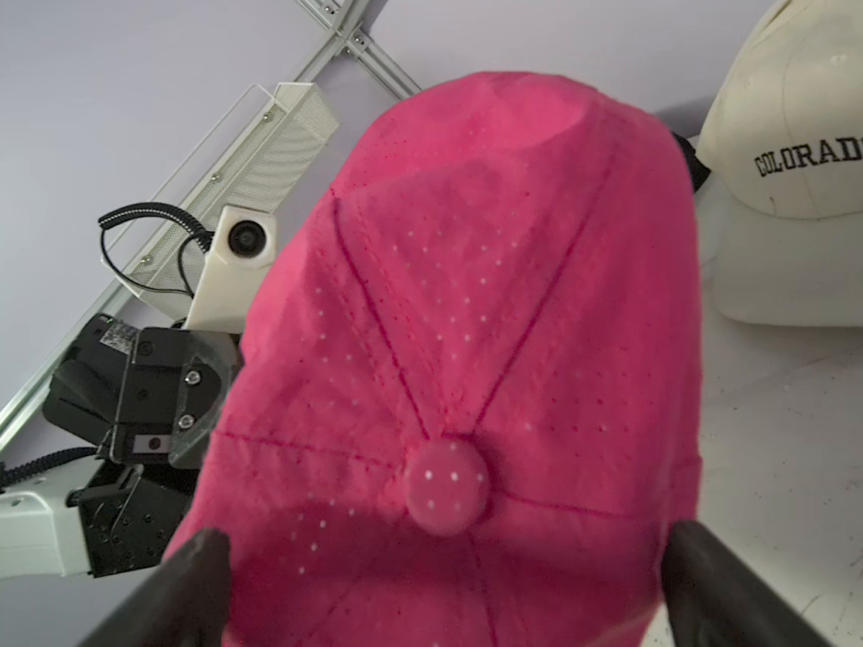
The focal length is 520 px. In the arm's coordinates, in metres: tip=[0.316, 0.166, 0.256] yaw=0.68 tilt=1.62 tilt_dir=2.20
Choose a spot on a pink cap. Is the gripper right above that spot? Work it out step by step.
Pink cap: pixel (447, 484)
Going straight down, the gripper lands at: (444, 553)
Gap right in the picture ≈ 0.013 m
Gap up in the picture ≈ -0.003 m
Picture right, in the arm's axes = (cos(yaw), sin(yaw)) = (cos(0.68), sin(0.68)) = (0.778, 0.629)
Picture up, in the arm's axes = (-sin(yaw), cos(yaw)) = (-0.629, 0.778)
Move = gap right * picture right + gap up * picture up = 0.013 * (0.778, 0.629) + (-0.003) * (-0.629, 0.778) = (0.012, 0.006) m
Goal = tip + move = (0.316, 0.166) + (0.012, 0.006) = (0.328, 0.172) m
Distance to move = sqrt(0.012^2 + 0.006^2) = 0.013 m
Lined up (within 0.02 m)? 0.013 < 0.02, so yes
